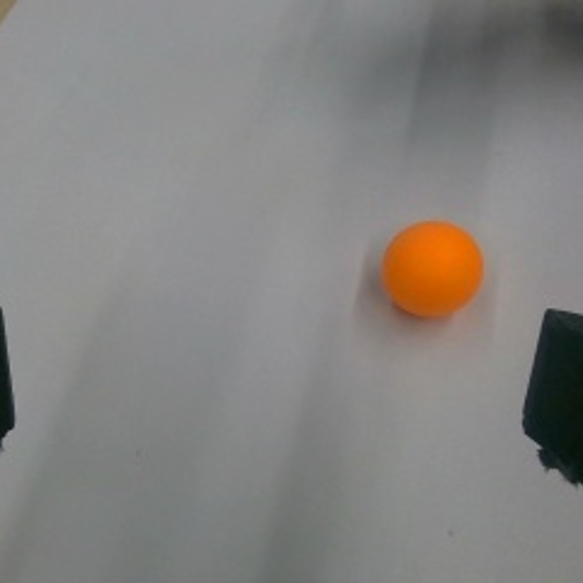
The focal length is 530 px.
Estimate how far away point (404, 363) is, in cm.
22.6
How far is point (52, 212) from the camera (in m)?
0.313
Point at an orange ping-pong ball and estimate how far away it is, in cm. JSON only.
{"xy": [433, 253], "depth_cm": 21.0}
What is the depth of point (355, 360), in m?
0.231
